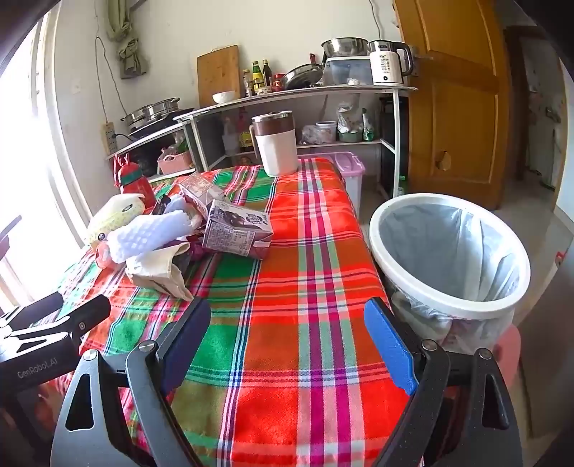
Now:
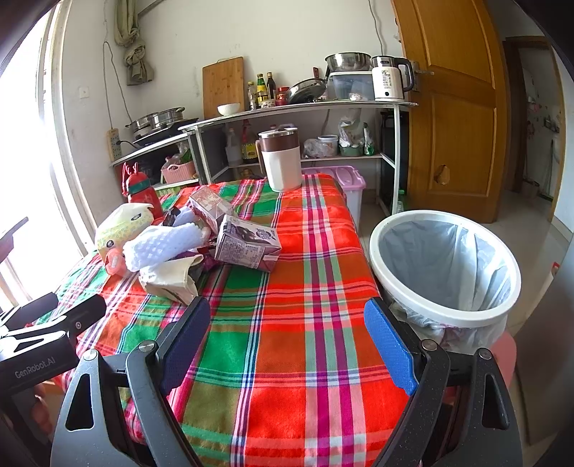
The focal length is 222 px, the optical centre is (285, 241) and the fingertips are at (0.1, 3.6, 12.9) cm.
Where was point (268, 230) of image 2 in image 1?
[259, 214]
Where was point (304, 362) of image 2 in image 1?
[297, 359]
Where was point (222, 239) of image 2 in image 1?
[209, 225]
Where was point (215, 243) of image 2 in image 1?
[204, 230]
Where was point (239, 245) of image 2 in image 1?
[226, 231]
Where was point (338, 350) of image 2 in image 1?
[335, 345]
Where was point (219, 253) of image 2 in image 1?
[207, 240]
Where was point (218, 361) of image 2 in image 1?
[204, 356]
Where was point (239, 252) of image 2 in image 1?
[227, 239]
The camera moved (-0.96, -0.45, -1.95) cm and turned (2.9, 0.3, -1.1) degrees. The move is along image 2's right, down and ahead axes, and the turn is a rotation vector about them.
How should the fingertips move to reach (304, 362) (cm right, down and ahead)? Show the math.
Same point in image 1: (297, 359)
Lens distortion: too large to triangulate
Estimated depth: about 16.3 cm
Right of the camera: about 1.6 cm
Down from the camera: about 10.0 cm
From the fingertips = (right, down, depth) - fingertips = (1.6, 10.0, 16.3) - (0.1, 3.6, 12.9) = (1.5, 6.4, 3.4) cm
If I closed now, would that point be between the fingertips? no
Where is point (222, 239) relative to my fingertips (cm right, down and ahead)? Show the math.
Same point in image 1: (209, 225)
Lens distortion: too large to triangulate
Estimated depth: about 23.0 cm
Right of the camera: about -6.7 cm
Down from the camera: about -0.3 cm
From the fingertips = (right, down, depth) - fingertips = (-6.7, -0.3, 23.0) - (0.1, 3.6, 12.9) = (-6.8, -3.9, 10.1) cm
If I closed now, would that point be between the fingertips? no
